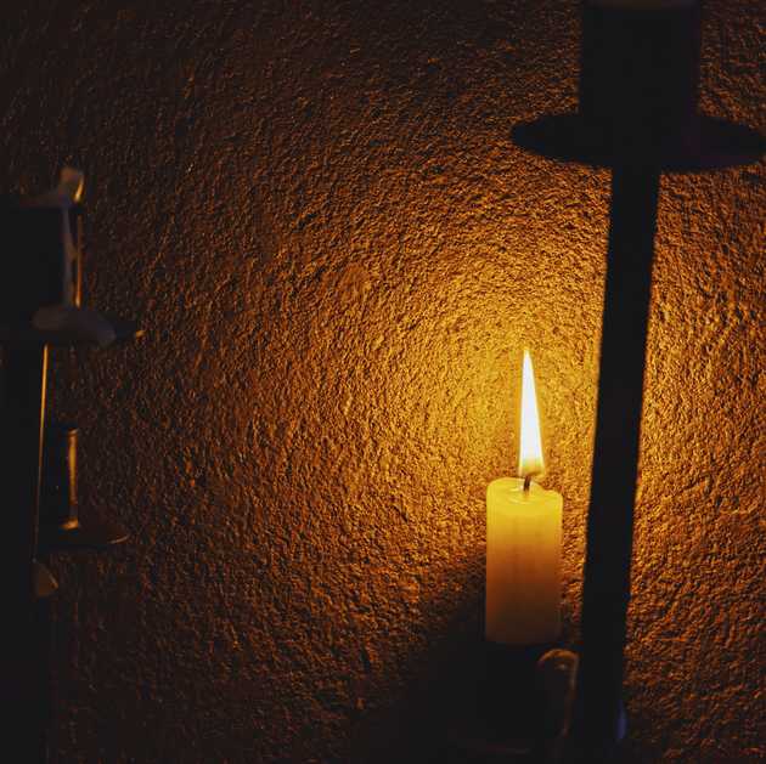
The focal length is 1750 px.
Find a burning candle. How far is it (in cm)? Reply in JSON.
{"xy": [524, 541], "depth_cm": 52.0}
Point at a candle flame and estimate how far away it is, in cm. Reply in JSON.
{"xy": [529, 424], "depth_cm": 52.0}
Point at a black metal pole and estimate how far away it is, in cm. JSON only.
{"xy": [614, 458], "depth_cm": 47.1}
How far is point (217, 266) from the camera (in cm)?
53.2
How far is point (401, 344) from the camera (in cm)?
54.8
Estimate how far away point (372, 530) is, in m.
0.56
